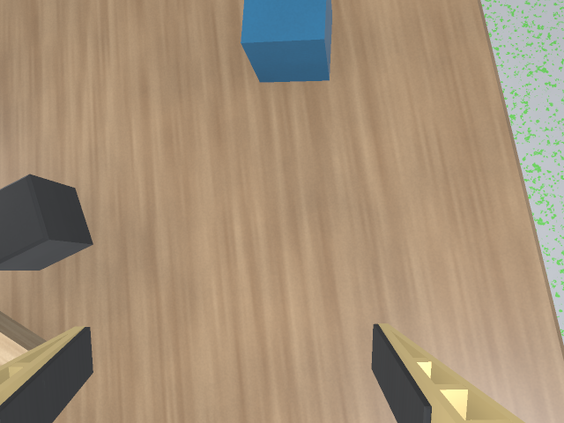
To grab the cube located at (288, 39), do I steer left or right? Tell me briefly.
Hmm, right.

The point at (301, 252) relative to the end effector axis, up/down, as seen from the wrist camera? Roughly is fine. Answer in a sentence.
It's 2 cm up.

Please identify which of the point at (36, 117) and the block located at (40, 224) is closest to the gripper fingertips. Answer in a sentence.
Pretty sure it's the block located at (40, 224).

